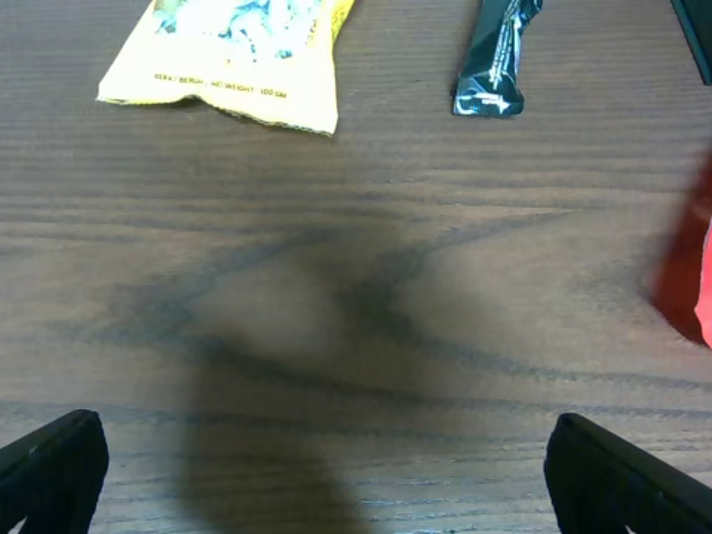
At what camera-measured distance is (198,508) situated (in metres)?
0.173

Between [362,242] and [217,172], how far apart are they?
7.6 centimetres

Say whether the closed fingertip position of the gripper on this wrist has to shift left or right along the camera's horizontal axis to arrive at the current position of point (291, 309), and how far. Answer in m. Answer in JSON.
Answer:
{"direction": "left", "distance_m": 0.020}

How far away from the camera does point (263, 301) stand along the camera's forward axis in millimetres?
202

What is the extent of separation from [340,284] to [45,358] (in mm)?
125

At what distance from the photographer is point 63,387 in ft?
0.604

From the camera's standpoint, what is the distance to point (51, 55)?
0.240 m

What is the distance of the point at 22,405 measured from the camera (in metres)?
0.181

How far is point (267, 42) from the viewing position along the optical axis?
223 millimetres

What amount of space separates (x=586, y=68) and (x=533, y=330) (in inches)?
5.72

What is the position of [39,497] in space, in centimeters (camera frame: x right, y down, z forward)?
(-5.0, 3.6, 7.2)

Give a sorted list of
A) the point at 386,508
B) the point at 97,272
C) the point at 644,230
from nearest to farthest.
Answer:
1. the point at 386,508
2. the point at 97,272
3. the point at 644,230

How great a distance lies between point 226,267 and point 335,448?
0.087 meters

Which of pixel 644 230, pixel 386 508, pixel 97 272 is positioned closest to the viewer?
pixel 386 508

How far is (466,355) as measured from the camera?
0.655 feet

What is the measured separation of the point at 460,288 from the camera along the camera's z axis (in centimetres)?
20.9

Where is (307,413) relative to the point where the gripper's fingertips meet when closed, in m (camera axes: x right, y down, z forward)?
(-0.012, 0.023, 0.092)

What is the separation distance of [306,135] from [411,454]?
150 mm

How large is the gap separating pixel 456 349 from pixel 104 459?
0.461 feet

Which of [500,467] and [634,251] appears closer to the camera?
[500,467]

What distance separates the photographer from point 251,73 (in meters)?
0.222

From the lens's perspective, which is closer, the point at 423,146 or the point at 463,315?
the point at 463,315

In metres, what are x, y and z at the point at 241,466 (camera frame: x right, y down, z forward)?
(-0.044, 0.075, 0.179)

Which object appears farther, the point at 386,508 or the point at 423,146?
the point at 423,146

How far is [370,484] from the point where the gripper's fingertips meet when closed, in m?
0.098

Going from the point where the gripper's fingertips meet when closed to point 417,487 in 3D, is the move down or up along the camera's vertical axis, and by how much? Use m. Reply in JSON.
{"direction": "down", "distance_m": 0.048}

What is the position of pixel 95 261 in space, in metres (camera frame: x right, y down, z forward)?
(-0.114, -0.002, 0.203)
